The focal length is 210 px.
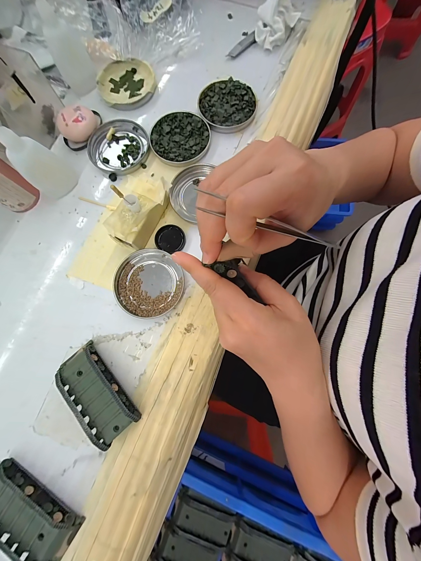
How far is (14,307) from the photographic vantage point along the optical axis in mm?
249

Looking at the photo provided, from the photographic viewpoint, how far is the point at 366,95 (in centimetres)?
117.6

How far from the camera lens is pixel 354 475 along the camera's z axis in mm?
210

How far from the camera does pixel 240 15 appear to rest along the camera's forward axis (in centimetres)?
33.3

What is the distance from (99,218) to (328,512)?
0.419m

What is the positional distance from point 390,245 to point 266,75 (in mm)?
299

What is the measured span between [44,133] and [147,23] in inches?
8.41

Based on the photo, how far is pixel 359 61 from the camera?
31.89 inches

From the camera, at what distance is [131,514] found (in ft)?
0.654

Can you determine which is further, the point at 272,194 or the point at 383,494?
the point at 383,494

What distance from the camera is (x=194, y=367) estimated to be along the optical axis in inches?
8.97

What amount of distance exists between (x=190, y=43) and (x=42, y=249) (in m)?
0.354

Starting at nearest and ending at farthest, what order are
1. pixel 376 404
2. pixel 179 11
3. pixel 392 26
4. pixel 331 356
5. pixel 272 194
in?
pixel 272 194 < pixel 376 404 < pixel 331 356 < pixel 179 11 < pixel 392 26

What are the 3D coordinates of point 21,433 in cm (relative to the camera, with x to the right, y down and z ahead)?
(-20.0, 16.1, 22.3)

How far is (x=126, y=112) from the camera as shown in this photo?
29.8 centimetres

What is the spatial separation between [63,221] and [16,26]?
1.112 feet

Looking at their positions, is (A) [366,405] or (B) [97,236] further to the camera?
(B) [97,236]

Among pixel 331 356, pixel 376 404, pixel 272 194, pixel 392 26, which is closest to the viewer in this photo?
pixel 272 194

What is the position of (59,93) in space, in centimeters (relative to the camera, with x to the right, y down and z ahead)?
(-22.1, -27.2, 30.8)

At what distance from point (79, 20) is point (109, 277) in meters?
0.376

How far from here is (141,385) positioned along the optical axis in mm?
227

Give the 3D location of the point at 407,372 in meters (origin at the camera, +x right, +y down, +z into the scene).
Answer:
(0.131, 0.061, 0.140)

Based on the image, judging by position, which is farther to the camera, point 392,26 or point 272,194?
point 392,26
